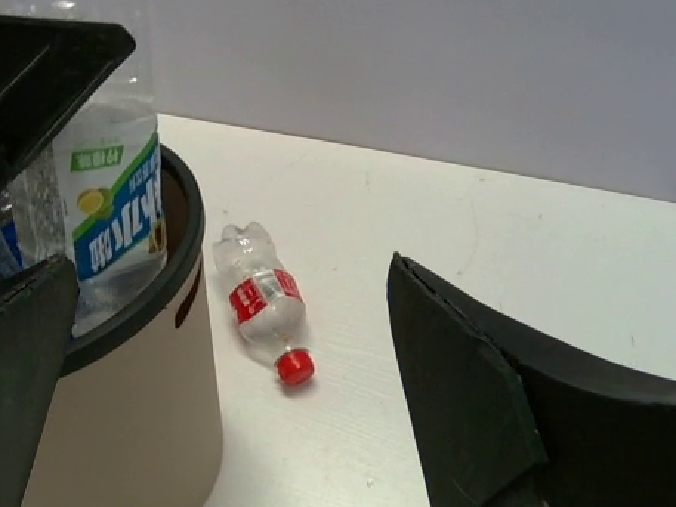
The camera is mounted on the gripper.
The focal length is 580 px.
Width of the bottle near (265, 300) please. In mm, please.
roughly 61 mm
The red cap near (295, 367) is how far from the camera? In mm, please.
roughly 481 mm
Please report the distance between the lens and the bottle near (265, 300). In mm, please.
roughly 506 mm
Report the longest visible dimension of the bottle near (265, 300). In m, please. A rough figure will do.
roughly 0.15 m
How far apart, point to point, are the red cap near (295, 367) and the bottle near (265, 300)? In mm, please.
roughly 62 mm
